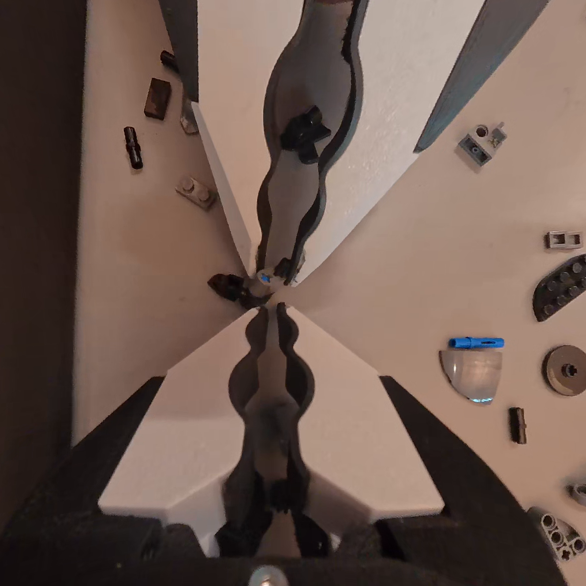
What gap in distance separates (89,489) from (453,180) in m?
0.19

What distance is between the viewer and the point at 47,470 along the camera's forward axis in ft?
0.38

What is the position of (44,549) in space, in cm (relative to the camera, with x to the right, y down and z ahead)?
(-4.0, 4.1, 4.9)

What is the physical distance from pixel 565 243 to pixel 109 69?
8.78 inches

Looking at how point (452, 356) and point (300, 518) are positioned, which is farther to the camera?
point (452, 356)

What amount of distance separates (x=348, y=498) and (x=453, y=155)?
6.85 inches

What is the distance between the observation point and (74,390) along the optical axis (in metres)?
0.14

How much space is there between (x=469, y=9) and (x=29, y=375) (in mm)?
165

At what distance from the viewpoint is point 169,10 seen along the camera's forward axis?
0.307ft

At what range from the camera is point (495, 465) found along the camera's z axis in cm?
15.9

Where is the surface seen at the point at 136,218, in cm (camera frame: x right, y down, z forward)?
(-6.8, -3.0, 15.5)

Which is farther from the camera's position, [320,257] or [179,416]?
[320,257]

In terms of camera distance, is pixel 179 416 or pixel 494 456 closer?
pixel 179 416

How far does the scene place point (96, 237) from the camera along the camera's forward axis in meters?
0.15

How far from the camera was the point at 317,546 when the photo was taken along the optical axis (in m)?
0.14

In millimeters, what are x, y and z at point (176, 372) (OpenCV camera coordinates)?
(-32, 22, 92)

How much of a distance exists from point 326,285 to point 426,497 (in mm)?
109

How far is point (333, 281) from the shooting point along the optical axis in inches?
6.47

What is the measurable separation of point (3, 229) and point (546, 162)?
242 mm

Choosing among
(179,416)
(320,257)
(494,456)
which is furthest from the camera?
(494,456)

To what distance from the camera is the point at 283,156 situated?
0.17 meters

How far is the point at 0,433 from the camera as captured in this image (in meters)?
0.11

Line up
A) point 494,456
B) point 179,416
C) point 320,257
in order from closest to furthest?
point 179,416, point 320,257, point 494,456
